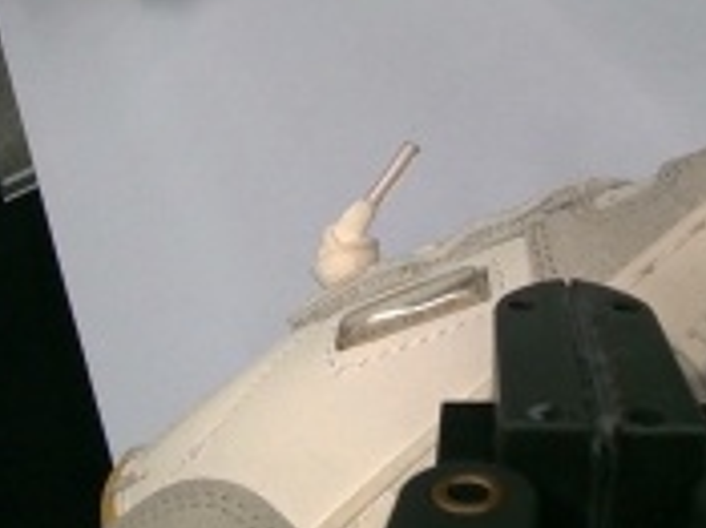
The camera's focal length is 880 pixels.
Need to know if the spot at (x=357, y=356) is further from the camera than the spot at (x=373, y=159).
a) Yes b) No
b
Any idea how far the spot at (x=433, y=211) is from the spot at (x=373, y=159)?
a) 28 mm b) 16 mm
a
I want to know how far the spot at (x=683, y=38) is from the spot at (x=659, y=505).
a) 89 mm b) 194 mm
b
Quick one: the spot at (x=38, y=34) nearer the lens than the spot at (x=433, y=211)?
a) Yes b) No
b
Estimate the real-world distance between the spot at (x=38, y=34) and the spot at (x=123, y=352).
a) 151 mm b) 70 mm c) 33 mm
a
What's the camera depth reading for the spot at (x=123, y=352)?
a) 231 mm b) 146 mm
a
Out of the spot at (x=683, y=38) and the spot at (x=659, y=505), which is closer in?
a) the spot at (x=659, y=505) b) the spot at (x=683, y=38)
a
